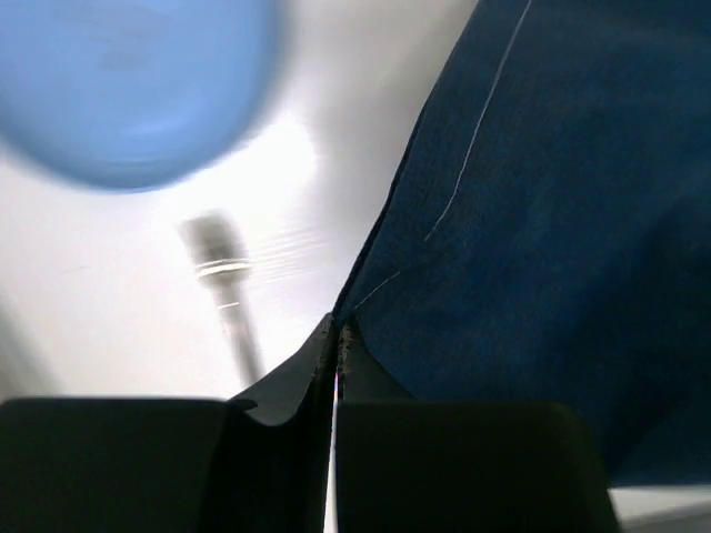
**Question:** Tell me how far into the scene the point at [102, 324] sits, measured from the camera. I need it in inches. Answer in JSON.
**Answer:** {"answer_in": 12.8}

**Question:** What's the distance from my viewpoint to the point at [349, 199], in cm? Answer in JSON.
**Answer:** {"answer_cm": 29.3}

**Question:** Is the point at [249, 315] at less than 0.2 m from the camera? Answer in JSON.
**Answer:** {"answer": false}

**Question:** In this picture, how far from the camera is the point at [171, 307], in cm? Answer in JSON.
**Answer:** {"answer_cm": 32.1}

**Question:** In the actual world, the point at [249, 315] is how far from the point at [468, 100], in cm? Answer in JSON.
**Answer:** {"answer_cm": 20.8}

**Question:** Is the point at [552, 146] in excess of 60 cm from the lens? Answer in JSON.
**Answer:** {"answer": false}

